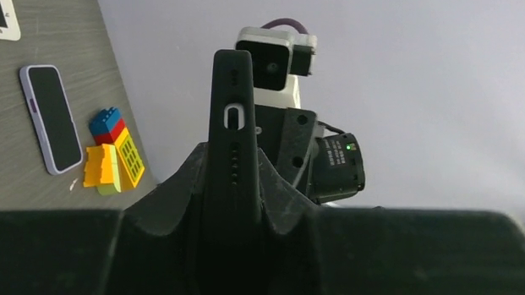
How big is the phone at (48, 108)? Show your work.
True size ≈ 15.2 cm
Endpoints: (36, 65), (67, 171)
Size in pixels = √((67 − 36)² + (171 − 65)²) = 110 px
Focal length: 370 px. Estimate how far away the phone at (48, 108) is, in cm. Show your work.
Depth = focal length × true size / size in pixels = 370 × 15.2 / 110 = 51.1 cm
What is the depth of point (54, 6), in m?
0.596
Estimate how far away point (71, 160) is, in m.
0.529
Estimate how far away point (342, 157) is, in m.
0.330
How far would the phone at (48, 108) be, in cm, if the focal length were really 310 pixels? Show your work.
Depth = focal length × true size / size in pixels = 310 × 15.2 / 110 = 42.8 cm
